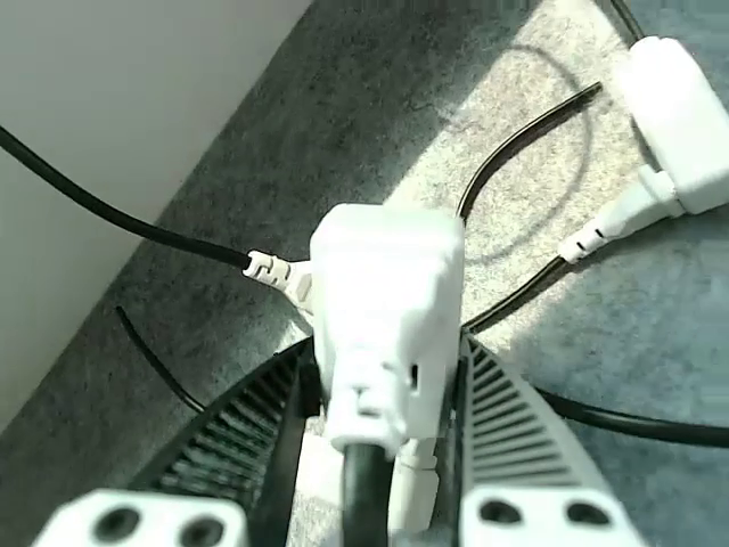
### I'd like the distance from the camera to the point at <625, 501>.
Close to 163 mm.

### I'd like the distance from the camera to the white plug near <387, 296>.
Close to 106 mm.

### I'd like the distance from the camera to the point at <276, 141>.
Close to 267 mm.

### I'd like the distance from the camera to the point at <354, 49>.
Close to 255 mm.

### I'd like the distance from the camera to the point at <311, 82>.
Close to 264 mm.

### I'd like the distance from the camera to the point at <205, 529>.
Close to 73 mm.

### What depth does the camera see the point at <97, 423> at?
Looks like 285 mm.

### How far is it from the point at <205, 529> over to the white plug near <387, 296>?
I'd say 53 mm.

